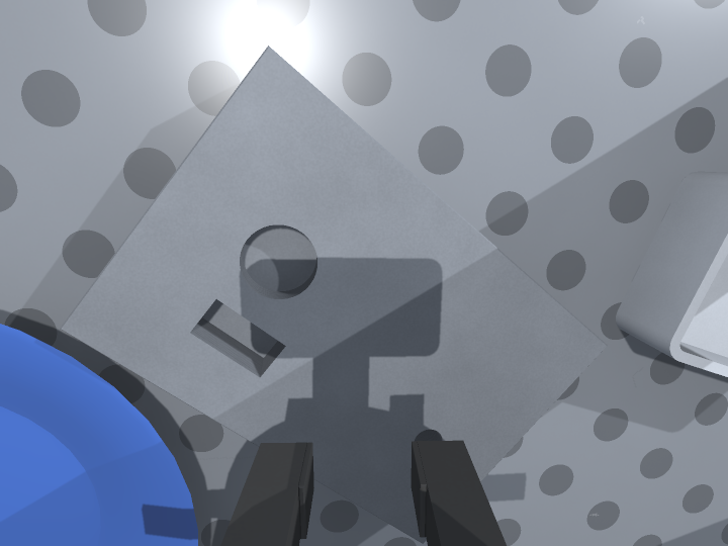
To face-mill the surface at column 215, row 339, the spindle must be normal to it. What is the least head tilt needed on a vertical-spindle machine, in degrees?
90°
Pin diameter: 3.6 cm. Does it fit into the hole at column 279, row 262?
no
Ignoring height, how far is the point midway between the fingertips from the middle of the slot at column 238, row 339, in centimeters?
3.3 cm
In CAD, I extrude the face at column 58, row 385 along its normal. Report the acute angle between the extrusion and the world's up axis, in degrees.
23°
